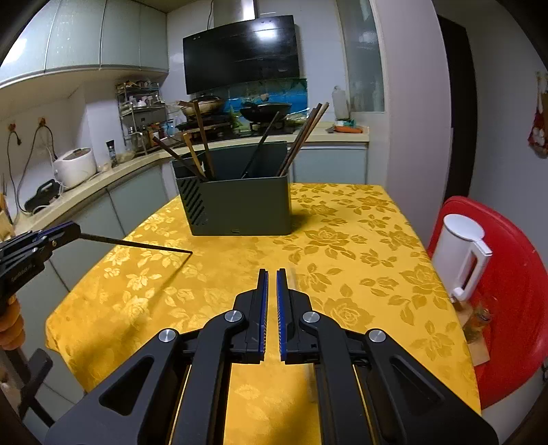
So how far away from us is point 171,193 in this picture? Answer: Its depth is about 1.228 metres.
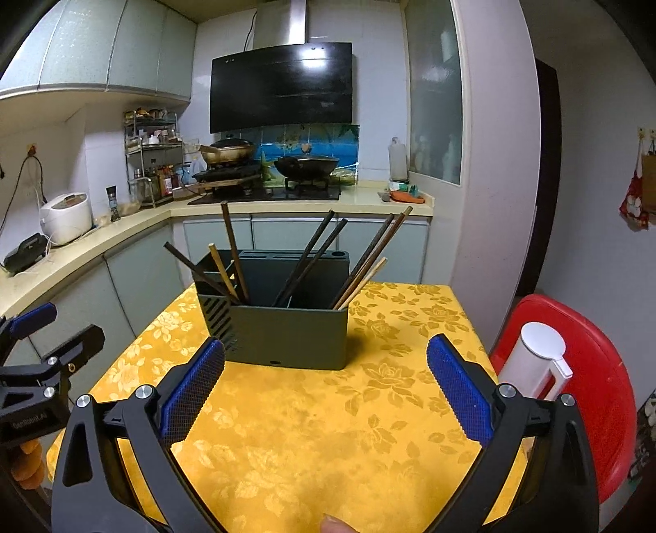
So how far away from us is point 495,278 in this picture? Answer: Its depth is about 0.754 metres.
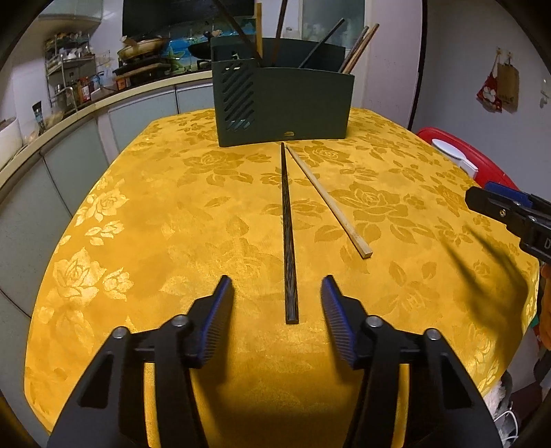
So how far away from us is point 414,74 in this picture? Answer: Its depth is about 0.614 metres.
